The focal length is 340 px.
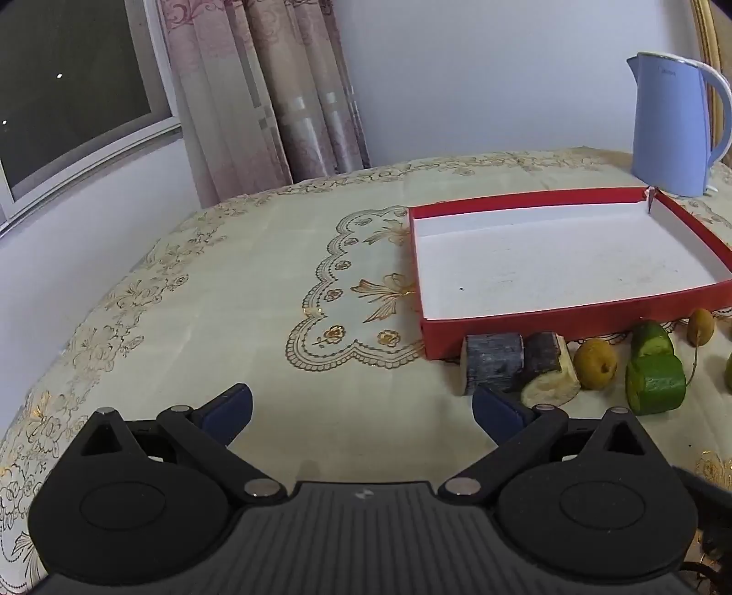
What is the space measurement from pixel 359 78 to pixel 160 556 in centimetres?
142.1

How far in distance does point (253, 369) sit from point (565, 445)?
0.23 m

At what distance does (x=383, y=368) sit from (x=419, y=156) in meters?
1.20

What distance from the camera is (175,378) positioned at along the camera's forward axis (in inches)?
10.26

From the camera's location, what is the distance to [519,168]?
49.9cm

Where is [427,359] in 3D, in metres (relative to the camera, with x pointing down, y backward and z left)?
(0.037, -0.225, -0.043)

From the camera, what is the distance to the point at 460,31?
0.87 metres

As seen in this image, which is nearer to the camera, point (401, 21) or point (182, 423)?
point (182, 423)

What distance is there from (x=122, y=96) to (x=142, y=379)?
34.56 inches

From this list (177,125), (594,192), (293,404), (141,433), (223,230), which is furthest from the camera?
(177,125)

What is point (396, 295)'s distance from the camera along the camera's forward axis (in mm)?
288

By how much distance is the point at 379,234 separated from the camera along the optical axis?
39.0 centimetres

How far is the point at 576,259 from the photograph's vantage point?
10.63 inches

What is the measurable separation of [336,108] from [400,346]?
1050mm

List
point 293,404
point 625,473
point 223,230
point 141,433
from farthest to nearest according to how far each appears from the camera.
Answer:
1. point 223,230
2. point 293,404
3. point 141,433
4. point 625,473

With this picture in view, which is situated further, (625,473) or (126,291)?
(126,291)

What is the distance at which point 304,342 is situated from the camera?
26.7cm

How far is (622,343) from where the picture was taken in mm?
188

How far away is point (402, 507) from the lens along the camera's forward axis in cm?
5.5

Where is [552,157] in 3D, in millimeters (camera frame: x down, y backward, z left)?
(-276, -531, -355)

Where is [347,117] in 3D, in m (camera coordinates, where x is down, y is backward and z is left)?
(-0.666, -1.097, 0.059)

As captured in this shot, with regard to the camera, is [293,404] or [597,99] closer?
[293,404]

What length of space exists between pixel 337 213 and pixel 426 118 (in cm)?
91.2
